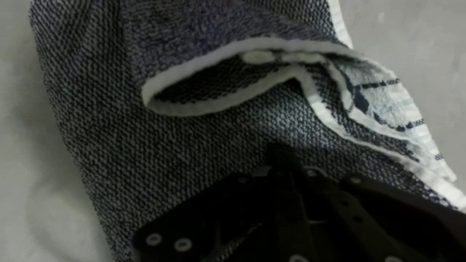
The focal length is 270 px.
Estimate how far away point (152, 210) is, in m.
0.165
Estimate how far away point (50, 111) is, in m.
0.205
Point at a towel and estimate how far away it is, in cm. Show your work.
Location: (177, 98)
Edge pixels: (61, 133), (399, 79)
Span in the image = sqrt((399 - 61)**2 + (133 - 79)**2) = 342 px
Actual span ~ 21.4 cm
Distance = focal length * actual span / span in the image = 270 * 21.4 / 342 = 16.9 cm
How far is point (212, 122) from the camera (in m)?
0.176
